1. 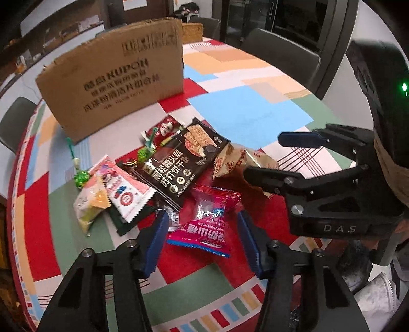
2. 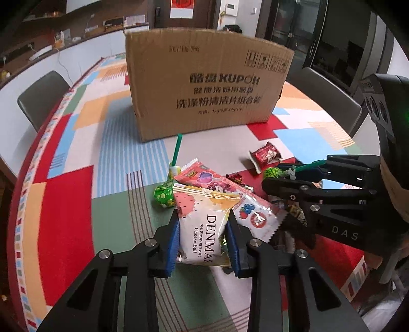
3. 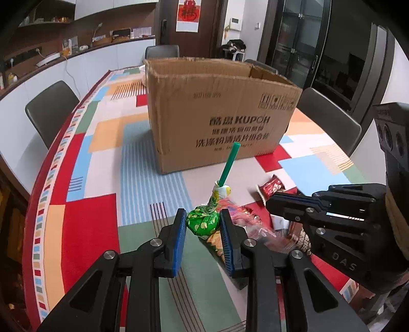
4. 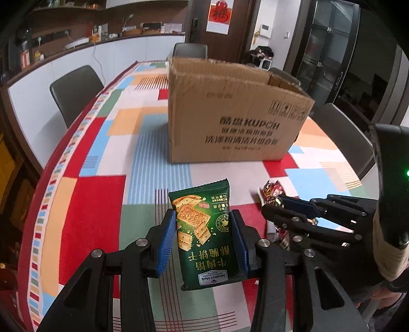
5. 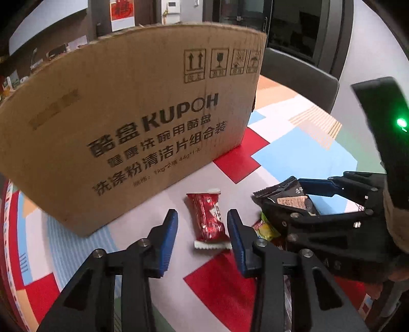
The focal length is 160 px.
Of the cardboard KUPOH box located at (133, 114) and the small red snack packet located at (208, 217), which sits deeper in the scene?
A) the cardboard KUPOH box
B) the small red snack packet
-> B) the small red snack packet
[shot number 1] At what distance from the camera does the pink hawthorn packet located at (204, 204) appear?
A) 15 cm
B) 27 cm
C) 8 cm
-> A) 15 cm
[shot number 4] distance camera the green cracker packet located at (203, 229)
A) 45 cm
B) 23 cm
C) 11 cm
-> C) 11 cm
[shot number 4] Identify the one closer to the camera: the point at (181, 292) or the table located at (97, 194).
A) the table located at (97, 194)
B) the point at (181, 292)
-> B) the point at (181, 292)
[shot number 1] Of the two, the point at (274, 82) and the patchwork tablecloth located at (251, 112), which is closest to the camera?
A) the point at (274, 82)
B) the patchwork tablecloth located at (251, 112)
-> B) the patchwork tablecloth located at (251, 112)
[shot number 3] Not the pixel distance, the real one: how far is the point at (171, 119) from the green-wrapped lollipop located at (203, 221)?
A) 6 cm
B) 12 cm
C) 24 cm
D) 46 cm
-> B) 12 cm
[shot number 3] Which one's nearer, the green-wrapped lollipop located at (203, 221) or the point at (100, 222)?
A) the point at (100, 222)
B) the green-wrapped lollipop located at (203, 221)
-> B) the green-wrapped lollipop located at (203, 221)
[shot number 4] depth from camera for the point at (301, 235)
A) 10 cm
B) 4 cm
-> A) 10 cm
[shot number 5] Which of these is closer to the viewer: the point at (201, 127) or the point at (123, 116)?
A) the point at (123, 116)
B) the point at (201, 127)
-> A) the point at (123, 116)
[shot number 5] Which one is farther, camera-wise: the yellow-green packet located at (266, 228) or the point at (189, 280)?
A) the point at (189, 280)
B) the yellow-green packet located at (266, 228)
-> B) the yellow-green packet located at (266, 228)
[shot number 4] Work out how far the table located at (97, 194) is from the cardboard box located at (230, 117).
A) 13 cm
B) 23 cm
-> B) 23 cm
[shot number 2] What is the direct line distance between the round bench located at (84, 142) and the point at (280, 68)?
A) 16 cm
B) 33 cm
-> B) 33 cm
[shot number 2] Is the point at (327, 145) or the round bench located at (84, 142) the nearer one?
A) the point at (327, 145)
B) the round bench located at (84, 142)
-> B) the round bench located at (84, 142)
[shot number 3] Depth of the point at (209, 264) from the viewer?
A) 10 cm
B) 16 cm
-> B) 16 cm
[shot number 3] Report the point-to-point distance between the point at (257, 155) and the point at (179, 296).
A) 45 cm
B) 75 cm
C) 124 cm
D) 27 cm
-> D) 27 cm
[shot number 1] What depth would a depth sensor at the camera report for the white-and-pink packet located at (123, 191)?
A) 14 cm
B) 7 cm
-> A) 14 cm
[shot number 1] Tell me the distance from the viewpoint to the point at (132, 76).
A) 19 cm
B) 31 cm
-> A) 19 cm
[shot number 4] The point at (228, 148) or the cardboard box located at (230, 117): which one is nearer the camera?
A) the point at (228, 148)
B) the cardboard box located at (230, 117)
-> B) the cardboard box located at (230, 117)
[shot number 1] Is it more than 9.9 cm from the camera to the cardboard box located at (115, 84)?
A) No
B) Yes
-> B) Yes
